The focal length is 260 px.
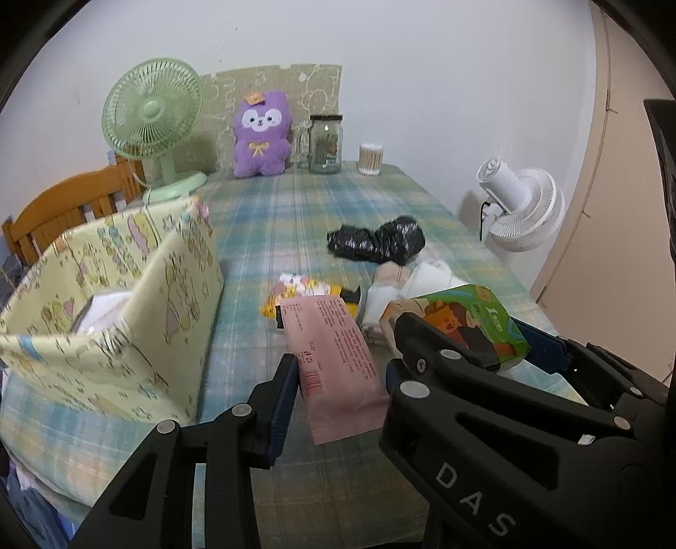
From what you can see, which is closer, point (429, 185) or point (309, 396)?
point (309, 396)

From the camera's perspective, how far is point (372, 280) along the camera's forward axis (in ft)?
0.865

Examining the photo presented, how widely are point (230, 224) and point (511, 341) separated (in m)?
0.363

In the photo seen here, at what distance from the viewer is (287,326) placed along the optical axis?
0.136m

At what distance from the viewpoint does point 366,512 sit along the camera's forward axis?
0.109 meters

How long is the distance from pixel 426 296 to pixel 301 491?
0.131 m

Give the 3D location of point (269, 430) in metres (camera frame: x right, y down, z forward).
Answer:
(-0.021, 0.040, 0.067)

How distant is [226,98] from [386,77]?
405 millimetres

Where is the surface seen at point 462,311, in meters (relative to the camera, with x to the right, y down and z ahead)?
(0.060, 0.008, 0.117)

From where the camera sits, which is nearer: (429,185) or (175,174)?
(175,174)

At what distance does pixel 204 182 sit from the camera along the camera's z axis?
50.8 centimetres

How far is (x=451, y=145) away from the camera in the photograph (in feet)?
2.072

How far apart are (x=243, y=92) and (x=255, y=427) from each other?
69.4cm

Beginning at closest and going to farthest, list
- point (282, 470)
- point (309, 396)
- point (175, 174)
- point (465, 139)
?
point (309, 396), point (282, 470), point (175, 174), point (465, 139)

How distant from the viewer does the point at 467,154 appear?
653 millimetres

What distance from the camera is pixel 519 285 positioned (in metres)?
0.273

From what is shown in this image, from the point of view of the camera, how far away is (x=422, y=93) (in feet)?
1.698

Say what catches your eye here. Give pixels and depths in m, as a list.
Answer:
- yellow fabric storage box [126, 321]: 0.084 m
- flat pink tissue pack [333, 363]: 0.118 m
